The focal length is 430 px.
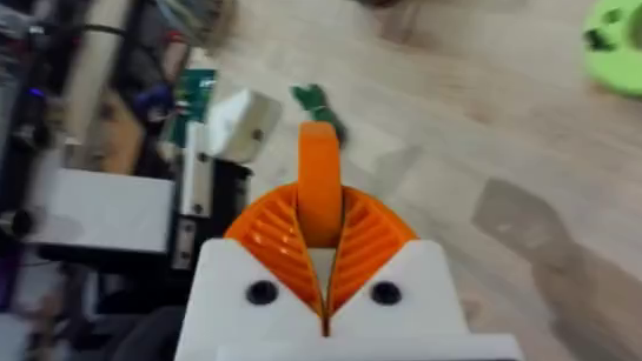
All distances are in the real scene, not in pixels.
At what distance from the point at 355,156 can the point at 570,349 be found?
275 mm

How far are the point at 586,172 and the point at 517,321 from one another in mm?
117

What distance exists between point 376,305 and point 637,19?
289mm

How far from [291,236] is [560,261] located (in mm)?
228

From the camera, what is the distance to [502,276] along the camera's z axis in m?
0.333

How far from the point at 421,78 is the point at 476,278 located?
0.673 ft

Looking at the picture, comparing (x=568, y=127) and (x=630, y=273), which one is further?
(x=568, y=127)

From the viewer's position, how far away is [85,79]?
2241 mm

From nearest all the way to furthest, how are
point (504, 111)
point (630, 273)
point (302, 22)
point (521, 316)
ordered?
1. point (630, 273)
2. point (521, 316)
3. point (504, 111)
4. point (302, 22)

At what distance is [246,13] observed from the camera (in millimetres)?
789

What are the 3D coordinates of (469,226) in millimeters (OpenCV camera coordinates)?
(124, 38, 363)

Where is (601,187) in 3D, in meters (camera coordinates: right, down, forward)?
(0.189, 0.005, 0.294)

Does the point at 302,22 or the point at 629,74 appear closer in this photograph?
the point at 629,74

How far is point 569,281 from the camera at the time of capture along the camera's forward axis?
296 mm

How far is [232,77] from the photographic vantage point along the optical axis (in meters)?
0.779

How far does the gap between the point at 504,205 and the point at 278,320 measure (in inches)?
10.56

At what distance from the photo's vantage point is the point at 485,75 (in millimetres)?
383

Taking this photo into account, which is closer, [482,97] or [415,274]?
[415,274]

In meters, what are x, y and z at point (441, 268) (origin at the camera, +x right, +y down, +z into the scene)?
(0.041, 0.030, 0.147)

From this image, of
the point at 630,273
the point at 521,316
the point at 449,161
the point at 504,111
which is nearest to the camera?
the point at 630,273

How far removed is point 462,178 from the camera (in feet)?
1.238

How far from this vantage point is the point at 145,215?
1.043 ft

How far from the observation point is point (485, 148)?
14.44 inches
